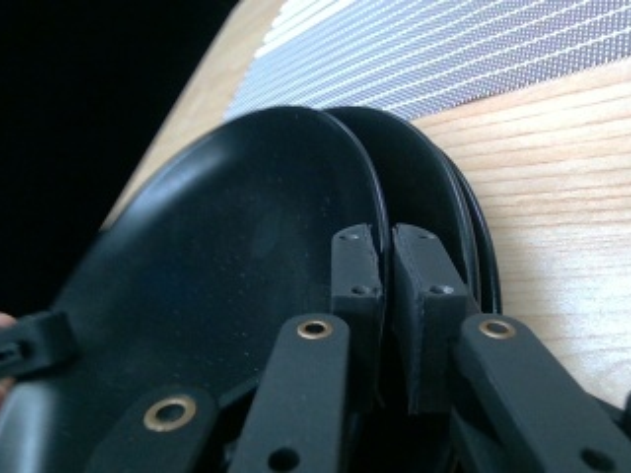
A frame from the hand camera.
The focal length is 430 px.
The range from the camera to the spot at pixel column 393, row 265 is 9.2 cm.
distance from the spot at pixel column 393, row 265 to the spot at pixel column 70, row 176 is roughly 102.4 cm
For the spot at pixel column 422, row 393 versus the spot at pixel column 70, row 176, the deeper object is the spot at pixel column 70, row 176.
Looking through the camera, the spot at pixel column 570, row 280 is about 11.5 cm away.
